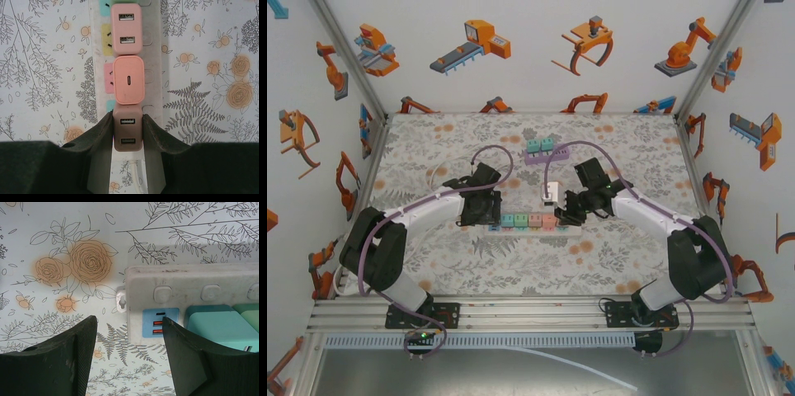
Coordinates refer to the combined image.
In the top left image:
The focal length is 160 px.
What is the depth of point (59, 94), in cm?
20.8
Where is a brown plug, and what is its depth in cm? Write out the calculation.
Pixel: (127, 135)
Endpoints: (127, 105), (127, 151)
Size in pixels = 151 − 105 = 46 px
Physical size ≈ 4.0 cm
Depth = focal length × physical size / size in pixels = 160 × 4.0 / 46 = 13.9 cm
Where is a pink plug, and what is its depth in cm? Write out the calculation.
Pixel: (126, 28)
Endpoints: (111, 29), (142, 28)
Size in pixels = √((142 − 111)² + (29 − 28)²) = 31 px
Physical size ≈ 2.5 cm
Depth = focal length × physical size / size in pixels = 160 × 2.5 / 31 = 12.9 cm
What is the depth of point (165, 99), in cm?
21.9
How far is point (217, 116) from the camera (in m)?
0.229
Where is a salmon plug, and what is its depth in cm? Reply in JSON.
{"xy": [128, 80], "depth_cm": 13.5}
